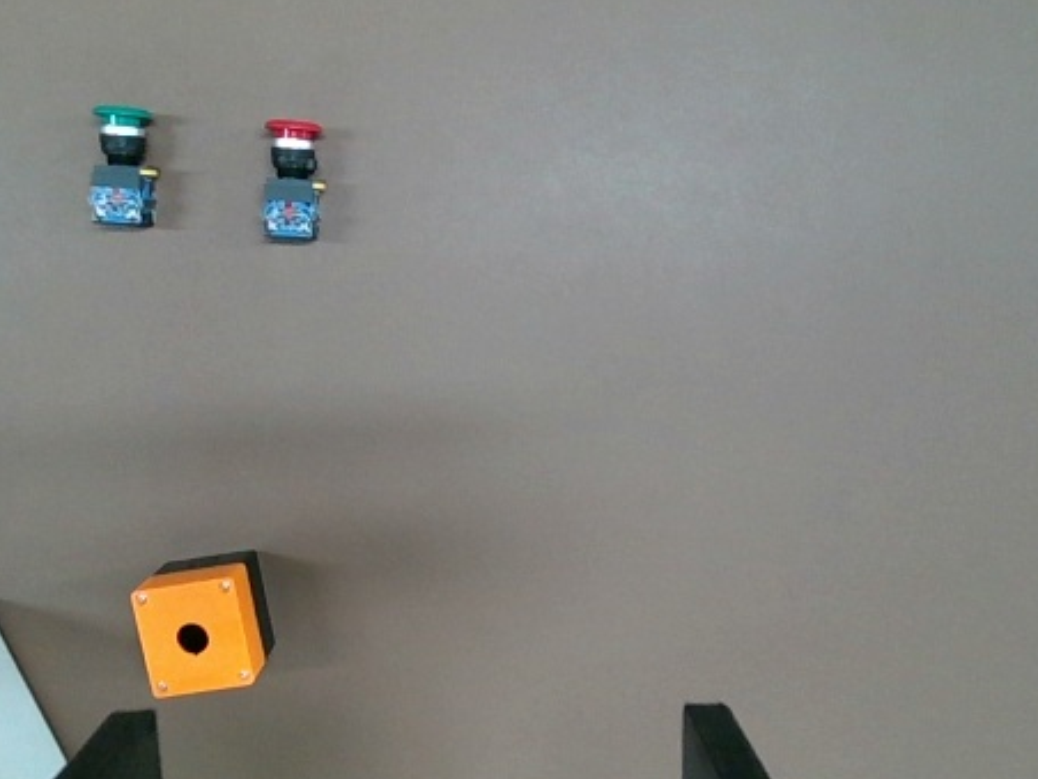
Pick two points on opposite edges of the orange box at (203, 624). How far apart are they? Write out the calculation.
Physical size ~ 8.8 cm
Endpoints: (138, 638), (266, 612)
Apparent size = sqrt((266 - 138)**2 + (638 - 612)**2) = 131 px
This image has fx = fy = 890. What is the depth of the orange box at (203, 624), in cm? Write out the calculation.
Depth = focal length * physical size / apparent size = 890 * 8.8 / 131 = 59.8 cm
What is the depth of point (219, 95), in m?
0.62
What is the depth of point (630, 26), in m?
0.60
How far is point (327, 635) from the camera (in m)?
0.67
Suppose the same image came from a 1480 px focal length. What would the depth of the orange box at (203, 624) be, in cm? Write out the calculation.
Depth = focal length * physical size / apparent size = 1480 * 8.8 / 131 = 99.4 cm
